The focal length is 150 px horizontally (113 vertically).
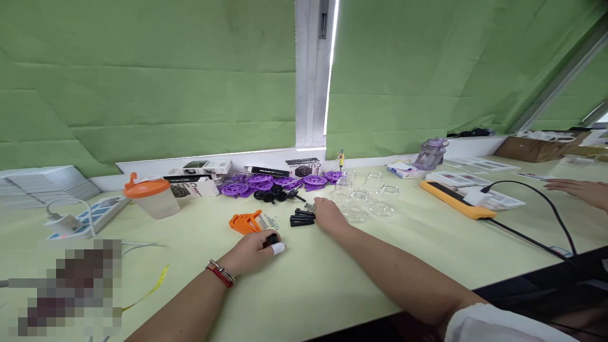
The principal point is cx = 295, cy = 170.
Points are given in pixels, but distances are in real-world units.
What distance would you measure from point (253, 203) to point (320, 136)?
0.51m

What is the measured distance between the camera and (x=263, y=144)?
0.65 m

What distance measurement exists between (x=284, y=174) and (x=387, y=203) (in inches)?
15.13

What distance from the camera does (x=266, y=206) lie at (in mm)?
489

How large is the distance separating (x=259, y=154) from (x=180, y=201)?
0.36 metres

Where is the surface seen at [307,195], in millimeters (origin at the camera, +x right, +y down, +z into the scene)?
(42, 119, 547)

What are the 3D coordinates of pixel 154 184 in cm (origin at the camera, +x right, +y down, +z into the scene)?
(-37.8, 4.9, 40.9)

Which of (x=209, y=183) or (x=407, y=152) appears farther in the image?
(x=407, y=152)

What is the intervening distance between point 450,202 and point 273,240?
557 millimetres

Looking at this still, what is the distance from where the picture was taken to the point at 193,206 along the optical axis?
49.8 centimetres

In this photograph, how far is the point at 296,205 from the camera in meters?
0.49

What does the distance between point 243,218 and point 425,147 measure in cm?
92.0

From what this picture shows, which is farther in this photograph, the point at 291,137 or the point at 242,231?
the point at 291,137

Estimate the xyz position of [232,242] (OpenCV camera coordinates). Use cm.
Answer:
(-14.9, 22.5, 35.9)

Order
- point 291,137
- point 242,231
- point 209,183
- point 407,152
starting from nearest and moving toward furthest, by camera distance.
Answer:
point 242,231, point 209,183, point 291,137, point 407,152

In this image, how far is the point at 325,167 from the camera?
2.420ft

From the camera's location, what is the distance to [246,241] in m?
0.28

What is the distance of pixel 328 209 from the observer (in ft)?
1.20

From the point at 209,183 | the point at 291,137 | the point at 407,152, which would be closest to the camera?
the point at 209,183

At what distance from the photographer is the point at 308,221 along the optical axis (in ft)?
1.36

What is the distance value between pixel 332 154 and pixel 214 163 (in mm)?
508

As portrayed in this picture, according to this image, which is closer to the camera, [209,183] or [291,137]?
[209,183]

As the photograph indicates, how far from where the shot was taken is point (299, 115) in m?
0.67
